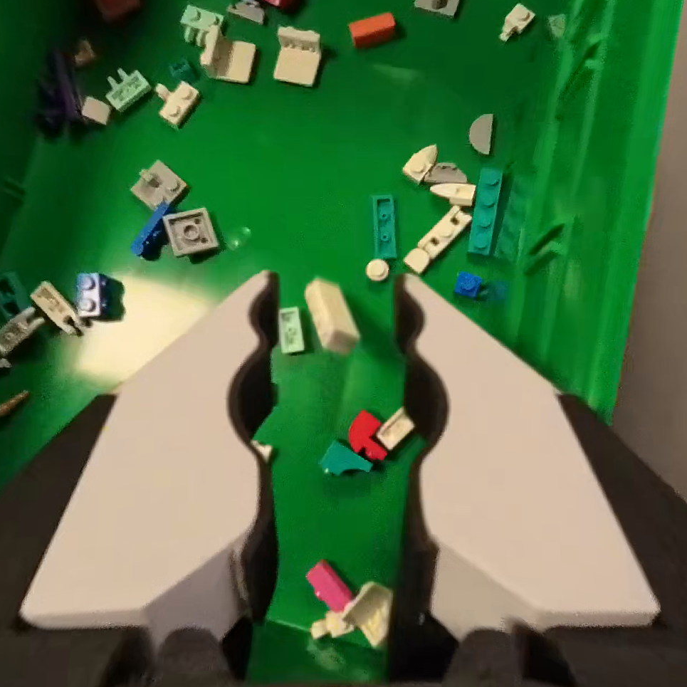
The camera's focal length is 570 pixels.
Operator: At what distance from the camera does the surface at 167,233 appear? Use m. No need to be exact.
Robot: 0.21 meters
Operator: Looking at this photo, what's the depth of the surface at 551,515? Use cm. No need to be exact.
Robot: 7 centimeters
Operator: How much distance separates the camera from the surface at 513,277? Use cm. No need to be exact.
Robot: 17 centimeters
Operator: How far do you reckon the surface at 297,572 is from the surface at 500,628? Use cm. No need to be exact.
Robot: 15 centimeters
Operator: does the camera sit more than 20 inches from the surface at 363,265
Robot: no
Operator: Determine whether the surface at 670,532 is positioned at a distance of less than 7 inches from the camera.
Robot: yes
